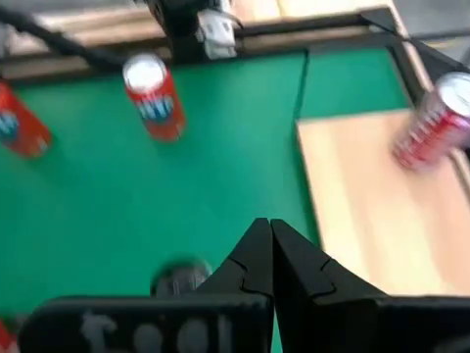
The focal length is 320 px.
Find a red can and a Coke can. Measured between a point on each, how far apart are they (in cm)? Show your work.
Red can: at (150, 84), depth ≈ 40.5 cm
Coke can: at (458, 108), depth ≈ 31.7 cm
Offset in the image plane ≈ 33.7 cm
Depth offset = 40.5 - 31.7 = 8.8 cm
Straight-line distance = √(offset in the image plane² + depth offset²) = √(33.7² + 8.8²) = 34.8 cm
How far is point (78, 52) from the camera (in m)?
0.516
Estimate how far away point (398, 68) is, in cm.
55.9
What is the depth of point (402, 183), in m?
0.413
